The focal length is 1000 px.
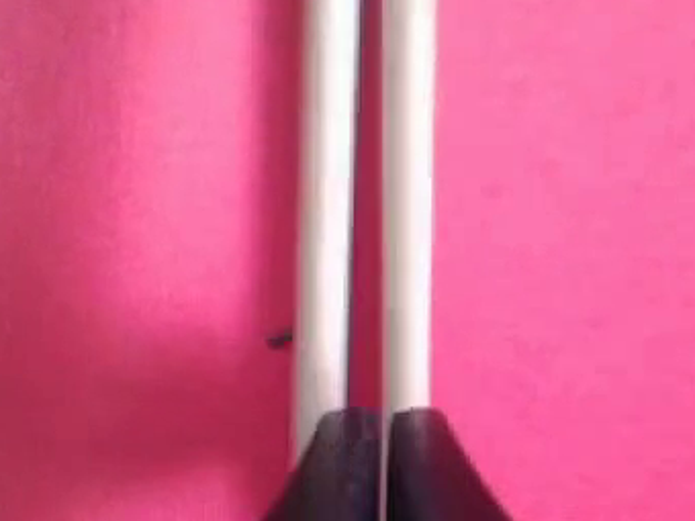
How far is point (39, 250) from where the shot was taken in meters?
0.13

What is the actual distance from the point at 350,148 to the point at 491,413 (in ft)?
0.14

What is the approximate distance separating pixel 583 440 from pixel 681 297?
24mm

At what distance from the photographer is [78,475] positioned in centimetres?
14.1

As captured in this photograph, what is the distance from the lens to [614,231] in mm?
129

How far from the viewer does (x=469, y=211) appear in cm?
12.8

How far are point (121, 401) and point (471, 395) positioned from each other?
1.84 inches

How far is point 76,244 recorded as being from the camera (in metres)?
0.13

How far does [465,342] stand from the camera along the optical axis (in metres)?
0.13

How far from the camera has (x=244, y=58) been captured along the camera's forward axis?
12.4 cm

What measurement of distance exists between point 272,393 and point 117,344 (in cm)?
2.1

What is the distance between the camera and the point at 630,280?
131 mm

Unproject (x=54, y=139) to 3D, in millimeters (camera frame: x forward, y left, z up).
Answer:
(127, 37, 15)

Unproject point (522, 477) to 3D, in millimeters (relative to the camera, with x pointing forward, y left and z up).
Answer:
(139, -24, -29)

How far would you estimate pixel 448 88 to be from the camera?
0.406 feet

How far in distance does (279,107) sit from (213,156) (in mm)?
10

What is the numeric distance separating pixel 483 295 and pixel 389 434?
0.85 inches

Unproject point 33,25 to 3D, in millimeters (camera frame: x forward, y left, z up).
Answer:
(123, 38, 29)
